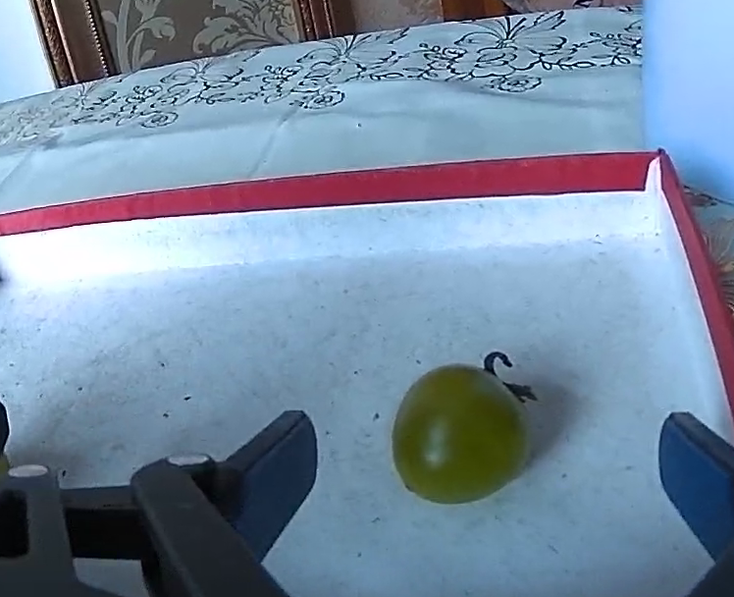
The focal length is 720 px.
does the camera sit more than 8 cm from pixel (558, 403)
yes
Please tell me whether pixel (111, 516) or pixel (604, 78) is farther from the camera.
pixel (604, 78)
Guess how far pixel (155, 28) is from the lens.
roughly 90.6 cm
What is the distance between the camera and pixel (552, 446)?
roughly 19.1 cm
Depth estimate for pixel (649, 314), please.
roughly 22.2 cm
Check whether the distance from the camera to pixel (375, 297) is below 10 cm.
no
